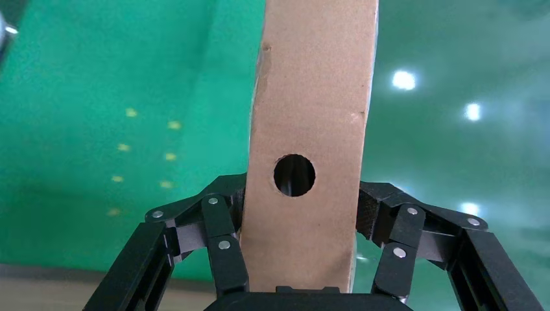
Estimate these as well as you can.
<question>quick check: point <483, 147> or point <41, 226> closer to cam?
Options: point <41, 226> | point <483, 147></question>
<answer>point <41, 226></answer>
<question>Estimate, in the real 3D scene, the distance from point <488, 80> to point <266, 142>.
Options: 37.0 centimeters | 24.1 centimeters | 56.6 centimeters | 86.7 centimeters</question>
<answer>86.7 centimeters</answer>
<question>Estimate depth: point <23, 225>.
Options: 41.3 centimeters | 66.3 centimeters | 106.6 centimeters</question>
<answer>41.3 centimeters</answer>
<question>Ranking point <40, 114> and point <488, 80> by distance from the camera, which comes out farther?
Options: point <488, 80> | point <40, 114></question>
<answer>point <488, 80></answer>
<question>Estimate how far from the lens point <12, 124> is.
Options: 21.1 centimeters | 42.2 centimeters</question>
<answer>42.2 centimeters</answer>
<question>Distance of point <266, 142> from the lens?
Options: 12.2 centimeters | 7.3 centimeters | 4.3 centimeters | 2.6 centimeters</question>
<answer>12.2 centimeters</answer>
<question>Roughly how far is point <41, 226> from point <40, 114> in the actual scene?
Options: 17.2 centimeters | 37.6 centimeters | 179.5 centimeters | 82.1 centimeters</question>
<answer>17.2 centimeters</answer>
